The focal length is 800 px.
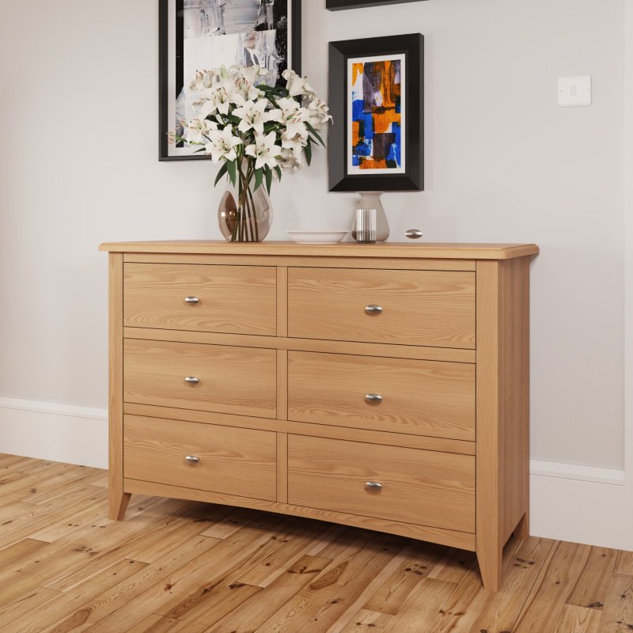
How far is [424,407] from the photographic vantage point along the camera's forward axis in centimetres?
223

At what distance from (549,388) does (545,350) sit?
4.9 inches

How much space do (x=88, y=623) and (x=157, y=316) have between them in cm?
97

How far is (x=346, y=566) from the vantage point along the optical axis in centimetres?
232

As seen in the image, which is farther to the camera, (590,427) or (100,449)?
(100,449)

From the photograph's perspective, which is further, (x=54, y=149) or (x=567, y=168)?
(x=54, y=149)

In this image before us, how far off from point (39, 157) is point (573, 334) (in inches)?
88.8

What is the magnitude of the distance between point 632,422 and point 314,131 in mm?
1380

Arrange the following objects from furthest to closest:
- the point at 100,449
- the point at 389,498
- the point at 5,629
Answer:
the point at 100,449 → the point at 389,498 → the point at 5,629

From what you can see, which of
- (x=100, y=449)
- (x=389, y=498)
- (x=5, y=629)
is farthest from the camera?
(x=100, y=449)

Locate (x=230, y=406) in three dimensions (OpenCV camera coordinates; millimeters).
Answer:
(-269, 281, 2498)

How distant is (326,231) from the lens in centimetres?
254

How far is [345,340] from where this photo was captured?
232cm

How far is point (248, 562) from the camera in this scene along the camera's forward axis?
7.72ft

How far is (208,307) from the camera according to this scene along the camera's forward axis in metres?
2.50

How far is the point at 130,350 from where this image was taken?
263cm

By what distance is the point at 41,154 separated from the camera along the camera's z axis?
334 centimetres

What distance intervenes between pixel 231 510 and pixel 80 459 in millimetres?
871

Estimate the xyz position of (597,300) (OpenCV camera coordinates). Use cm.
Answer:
(87, -5, 247)

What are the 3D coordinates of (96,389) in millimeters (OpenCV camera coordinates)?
(-914, 303, 3311)

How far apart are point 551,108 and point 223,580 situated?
1.72 metres

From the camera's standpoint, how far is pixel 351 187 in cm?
277

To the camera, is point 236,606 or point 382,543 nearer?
point 236,606
